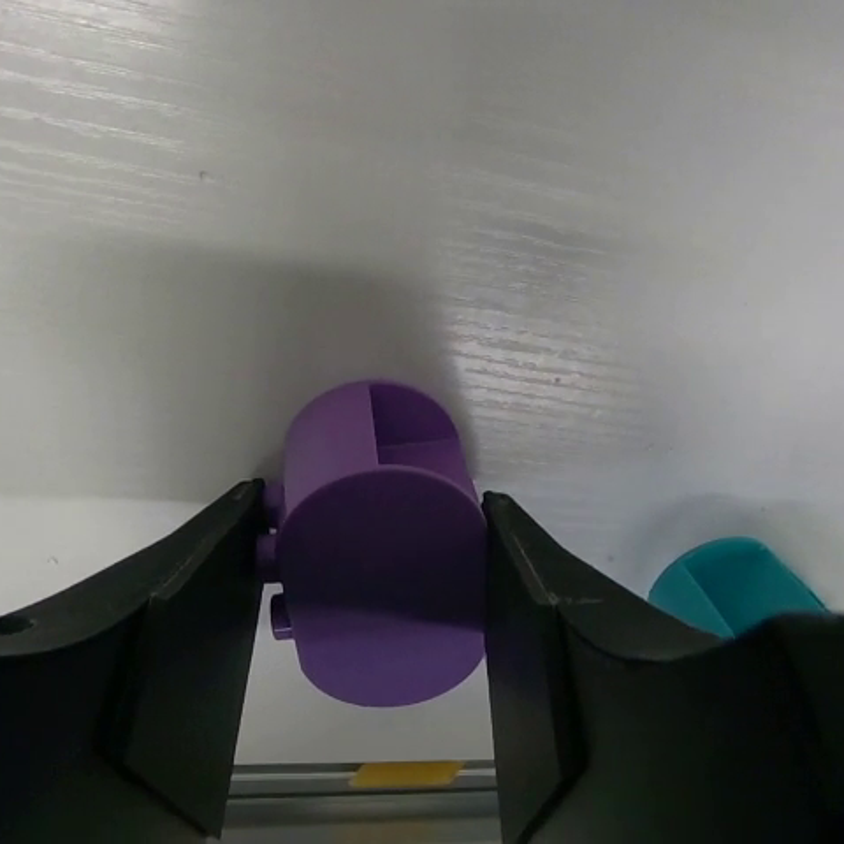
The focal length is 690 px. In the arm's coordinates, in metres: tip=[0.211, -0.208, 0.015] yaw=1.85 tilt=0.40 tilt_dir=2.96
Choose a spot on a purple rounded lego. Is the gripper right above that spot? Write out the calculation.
Purple rounded lego: at (380, 556)
Going straight down, the gripper lands at: (367, 505)
Gap right in the picture: about -0.002 m
Gap up in the picture: about 0.011 m (measured in the arm's xy plane; from this camera angle, the point appears below the landing spot)
Picture right, in the arm's axes = (cos(yaw), sin(yaw)) = (cos(1.85), sin(1.85)) = (-0.276, 0.961)
Picture up, in the arm's axes = (-sin(yaw), cos(yaw)) = (-0.961, -0.276)
Move = gap right * picture right + gap up * picture up = -0.002 * (-0.276, 0.961) + 0.011 * (-0.961, -0.276) = (-0.010, -0.005) m
Target = tip + move = (0.211, -0.208) + (-0.010, -0.005) = (0.201, -0.213) m
Distance to move = sqrt((-0.010)^2 + (-0.005)^2) = 0.011 m
Lined up (within 0.02 m)? 0.011 < 0.02, so yes
